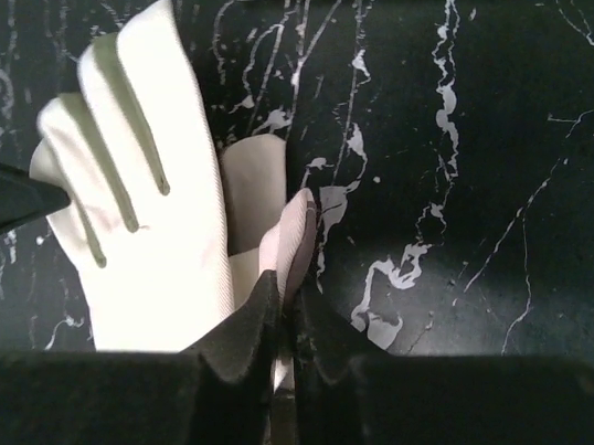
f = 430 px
(1) From the camera's point of view, is the spot at pixel (421, 71) or the spot at pixel (115, 169) farther away?
Solution: The spot at pixel (115, 169).
(2) What's nearer the camera in this picture, the spot at pixel (4, 154) or the spot at pixel (447, 7)?
Solution: The spot at pixel (447, 7).
(3) If I'm looking through this camera, how far away is the spot at pixel (476, 231)?
Solution: 6.8 inches.
(4) Tell me if the spot at pixel (169, 108) is beyond 10 inches from the camera. (Y/N)
Solution: N.
